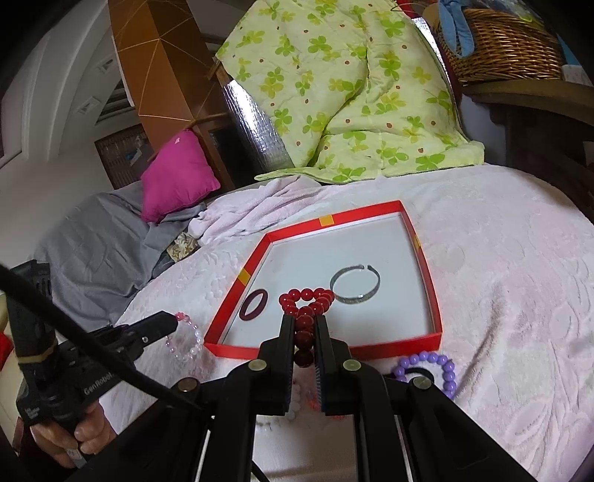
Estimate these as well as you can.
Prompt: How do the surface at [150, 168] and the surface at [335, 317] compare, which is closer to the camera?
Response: The surface at [335, 317]

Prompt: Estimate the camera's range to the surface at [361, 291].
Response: Around 26.2 cm

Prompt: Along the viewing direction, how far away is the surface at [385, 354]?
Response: Around 18.2 cm

